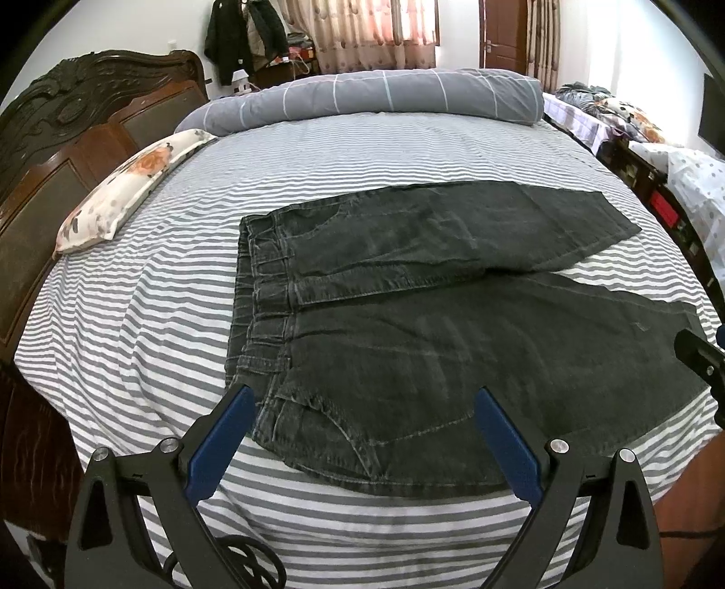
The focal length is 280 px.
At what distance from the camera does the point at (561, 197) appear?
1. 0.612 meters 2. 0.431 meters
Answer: 2.
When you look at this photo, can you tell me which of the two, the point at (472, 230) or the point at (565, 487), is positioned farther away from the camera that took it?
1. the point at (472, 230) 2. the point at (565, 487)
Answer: 1.
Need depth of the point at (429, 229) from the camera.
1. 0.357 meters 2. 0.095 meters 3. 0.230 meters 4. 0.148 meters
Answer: 1.
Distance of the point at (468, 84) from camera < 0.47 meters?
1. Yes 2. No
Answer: 2.
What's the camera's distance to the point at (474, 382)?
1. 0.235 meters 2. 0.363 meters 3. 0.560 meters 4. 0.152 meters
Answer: 1.
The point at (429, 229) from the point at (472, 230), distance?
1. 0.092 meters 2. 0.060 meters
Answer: 2.
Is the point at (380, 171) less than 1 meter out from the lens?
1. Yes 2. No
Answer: 1.
